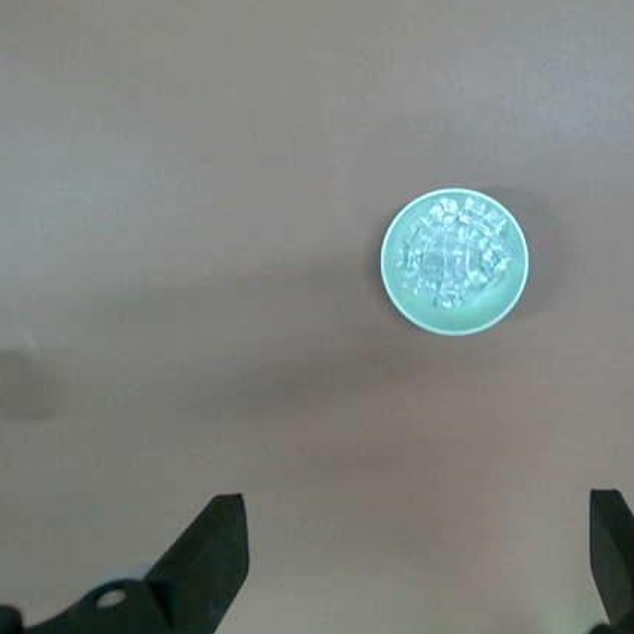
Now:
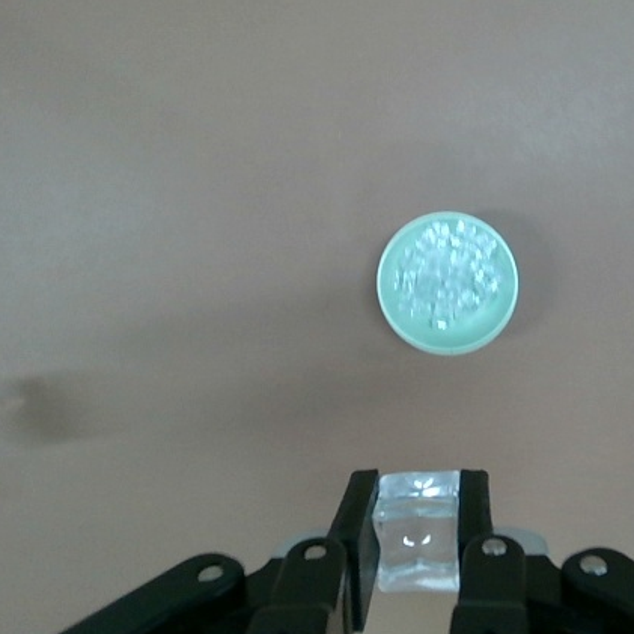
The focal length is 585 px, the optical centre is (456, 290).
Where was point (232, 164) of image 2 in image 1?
[230, 132]
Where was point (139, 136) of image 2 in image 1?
[131, 99]
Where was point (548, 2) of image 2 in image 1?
out of view
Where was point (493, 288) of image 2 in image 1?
[501, 267]
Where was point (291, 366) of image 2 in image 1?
[289, 344]
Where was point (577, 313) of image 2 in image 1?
[587, 296]
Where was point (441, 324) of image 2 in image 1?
[447, 304]
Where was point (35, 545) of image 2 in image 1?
[23, 522]
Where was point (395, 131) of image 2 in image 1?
[402, 100]
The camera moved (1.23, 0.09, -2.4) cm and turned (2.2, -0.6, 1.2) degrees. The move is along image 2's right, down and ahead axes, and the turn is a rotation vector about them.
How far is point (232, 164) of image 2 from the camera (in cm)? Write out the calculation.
Match in image 1: (230, 132)
Lens distortion: small
Without the rotation = (230, 132) rotated by (-2.2, 0.6, -1.2) degrees = (236, 161)
Parallax in x = 236 - 232 = 4 px, too small to triangulate
Depth by eye ≈ 59.5 cm
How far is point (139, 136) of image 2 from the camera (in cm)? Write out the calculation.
Match in image 1: (131, 99)
Lens distortion: small
Without the rotation = (131, 99) rotated by (-2.2, 0.6, -1.2) degrees = (139, 131)
Parallax in y = 131 - 136 = -5 px, too small to triangulate
Depth by eye ≈ 59.3 cm
